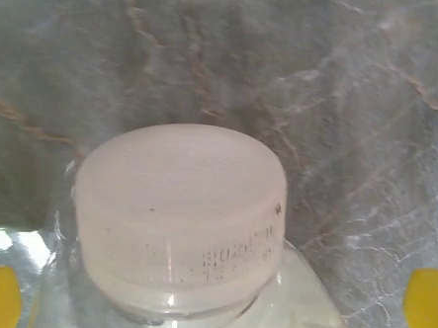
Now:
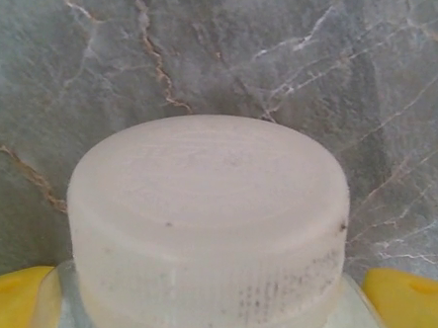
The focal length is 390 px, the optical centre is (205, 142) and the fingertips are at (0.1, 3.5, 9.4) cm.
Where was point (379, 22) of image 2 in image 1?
[368, 64]
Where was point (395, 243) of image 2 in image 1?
[364, 237]
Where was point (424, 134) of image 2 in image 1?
[393, 152]
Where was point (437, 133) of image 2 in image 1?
[403, 151]
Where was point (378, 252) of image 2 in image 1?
[349, 243]
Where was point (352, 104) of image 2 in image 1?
[343, 124]
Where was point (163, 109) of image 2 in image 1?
[198, 117]
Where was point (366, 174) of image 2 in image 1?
[347, 180]
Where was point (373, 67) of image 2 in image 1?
[360, 97]
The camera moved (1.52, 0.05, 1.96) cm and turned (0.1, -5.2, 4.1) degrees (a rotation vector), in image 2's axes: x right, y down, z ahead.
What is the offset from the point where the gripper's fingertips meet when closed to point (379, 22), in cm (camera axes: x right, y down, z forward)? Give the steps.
Same point in image 1: (368, 64)
Lens distortion: small
Without the rotation = (368, 64) rotated by (-0.1, 5.2, -4.1) degrees = (405, 48)
Parallax in x = 405 - 379 = 26 px
Pixels from centre = 405 - 205 = 200 px
Depth = (focal length * move right - pixels from centre * move ahead) / parallax = (390 * 1.52 - 200 * 1.96) / 26 = (592.8 - 392) / 26 = 200.8 / 26 = 7.7 cm
Right of the camera = (x - centre x) * depth / focal length = (379 - 205) * 7.7 / 390 = 3.4 cm
Down from the camera = (y - centre y) * depth / focal length = (22 - 142) * 7.7 / 390 = -2.4 cm
From the fingertips = (right, down, depth) - fingertips = (3.4, -2.4, 7.7) - (0.1, 3.5, 9.4) = (3.3, -5.9, -1.7) cm
Between the fingers? no
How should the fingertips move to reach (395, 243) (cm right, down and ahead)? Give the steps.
Same point in image 1: (364, 237)
Lens distortion: small
Without the rotation = (364, 237) rotated by (-0.1, 5.2, -4.1) degrees = (414, 228)
Parallax in x = 414 - 395 = 19 px
Pixels from centre = 414 - 205 = 209 px
Depth = (focal length * move right - pixels from centre * move ahead) / parallax = (390 * 1.52 - 209 * 1.96) / 19 = (592.8 - 409.64) / 19 = 183.16 / 19 = 9.6 cm
Right of the camera = (x - centre x) * depth / focal length = (395 - 205) * 9.6 / 390 = 4.7 cm
Down from the camera = (y - centre y) * depth / focal length = (243 - 142) * 9.6 / 390 = 2.5 cm
From the fingertips = (right, down, depth) - fingertips = (4.7, 2.5, 9.6) - (0.1, 3.5, 9.4) = (4.6, -1.0, 0.2) cm
Between the fingers? maybe
